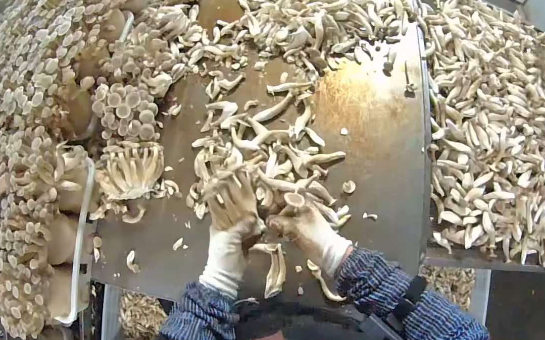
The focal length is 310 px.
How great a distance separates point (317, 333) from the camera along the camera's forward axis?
14.57 inches

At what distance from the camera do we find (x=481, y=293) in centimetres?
108.5

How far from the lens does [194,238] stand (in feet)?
2.296

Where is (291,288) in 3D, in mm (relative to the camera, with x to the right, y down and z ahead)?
(42, 263, 655)

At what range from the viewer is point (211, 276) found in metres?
0.445

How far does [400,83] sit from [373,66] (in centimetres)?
8.4

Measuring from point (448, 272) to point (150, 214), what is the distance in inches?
48.09

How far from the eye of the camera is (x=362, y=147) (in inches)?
27.49

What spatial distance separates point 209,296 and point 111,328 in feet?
4.295

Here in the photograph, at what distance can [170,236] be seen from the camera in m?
0.707

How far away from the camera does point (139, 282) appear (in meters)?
0.685

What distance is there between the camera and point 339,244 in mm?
424

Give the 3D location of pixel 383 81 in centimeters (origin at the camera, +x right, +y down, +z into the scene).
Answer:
(28.2, -23.5, 73.9)

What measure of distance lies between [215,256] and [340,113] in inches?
18.12

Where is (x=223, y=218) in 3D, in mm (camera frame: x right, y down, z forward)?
(-76, 74, 469)

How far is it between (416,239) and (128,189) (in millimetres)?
662

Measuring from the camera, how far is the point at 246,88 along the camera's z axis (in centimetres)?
77.3
